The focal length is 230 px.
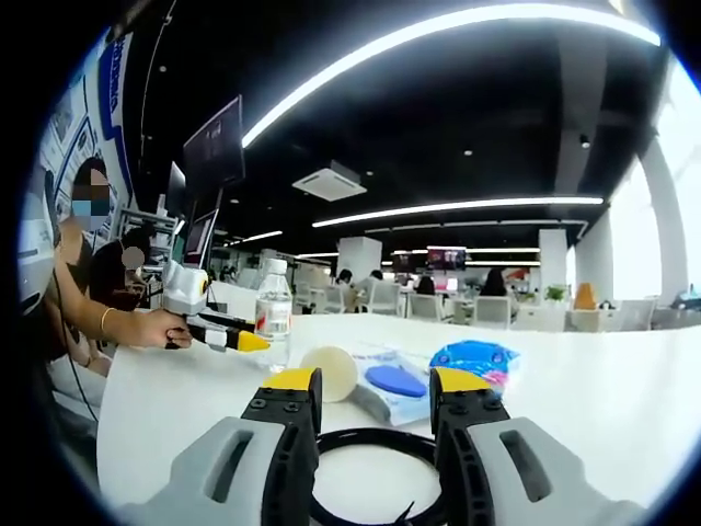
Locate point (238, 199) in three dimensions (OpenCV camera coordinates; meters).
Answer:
(-3.053, -1.529, 4.470)

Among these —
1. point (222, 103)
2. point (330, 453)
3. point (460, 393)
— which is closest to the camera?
point (460, 393)

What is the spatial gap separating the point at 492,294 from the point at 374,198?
2880mm

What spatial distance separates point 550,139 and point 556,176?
0.953 m

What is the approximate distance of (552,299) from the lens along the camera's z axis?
2.640m

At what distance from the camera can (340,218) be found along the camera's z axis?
500.2 cm

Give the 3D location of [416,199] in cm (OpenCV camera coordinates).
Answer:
(83.5, -131.3, 435.0)

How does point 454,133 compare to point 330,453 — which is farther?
point 454,133

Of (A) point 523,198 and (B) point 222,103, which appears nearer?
(B) point 222,103

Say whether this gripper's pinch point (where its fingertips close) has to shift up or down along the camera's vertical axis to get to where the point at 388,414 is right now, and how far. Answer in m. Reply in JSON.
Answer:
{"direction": "down", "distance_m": 0.098}

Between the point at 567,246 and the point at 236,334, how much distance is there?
5741 mm

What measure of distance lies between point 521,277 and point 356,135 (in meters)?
4.449

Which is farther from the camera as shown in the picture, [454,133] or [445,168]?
[445,168]

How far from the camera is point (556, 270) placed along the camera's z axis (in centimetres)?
387.7

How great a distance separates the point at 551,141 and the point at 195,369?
361.8 cm

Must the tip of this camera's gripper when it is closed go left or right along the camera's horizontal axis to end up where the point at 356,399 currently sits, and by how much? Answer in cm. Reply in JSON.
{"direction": "left", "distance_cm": 3.4}

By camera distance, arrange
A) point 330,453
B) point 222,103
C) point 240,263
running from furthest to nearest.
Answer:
point 240,263
point 222,103
point 330,453

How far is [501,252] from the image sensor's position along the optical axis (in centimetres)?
480.2

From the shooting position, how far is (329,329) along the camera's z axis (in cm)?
75.8

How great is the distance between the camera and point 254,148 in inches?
113.46

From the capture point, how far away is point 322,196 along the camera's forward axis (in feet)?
13.424

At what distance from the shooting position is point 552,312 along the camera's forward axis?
233.6 cm

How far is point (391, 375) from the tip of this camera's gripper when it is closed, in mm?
219

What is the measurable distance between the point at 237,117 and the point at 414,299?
2712mm

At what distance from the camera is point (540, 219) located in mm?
4020

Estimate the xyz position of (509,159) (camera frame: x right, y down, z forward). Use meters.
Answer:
(1.947, -1.550, 2.669)

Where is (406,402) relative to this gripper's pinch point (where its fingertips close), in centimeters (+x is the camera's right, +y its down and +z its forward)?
(2.5, 9.3, 9.7)
